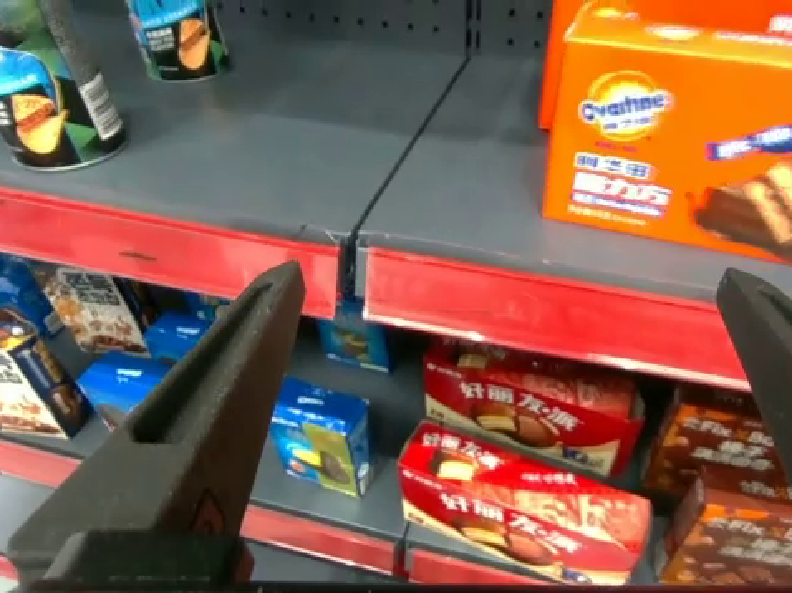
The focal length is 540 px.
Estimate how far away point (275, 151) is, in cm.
37.3
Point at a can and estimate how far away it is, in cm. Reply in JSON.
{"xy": [174, 24], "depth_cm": 41.6}
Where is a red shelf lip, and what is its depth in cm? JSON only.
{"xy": [174, 254], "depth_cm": 32.6}
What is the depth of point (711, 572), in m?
0.525
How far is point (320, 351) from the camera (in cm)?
79.8
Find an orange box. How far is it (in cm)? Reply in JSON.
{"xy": [749, 143], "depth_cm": 25.7}
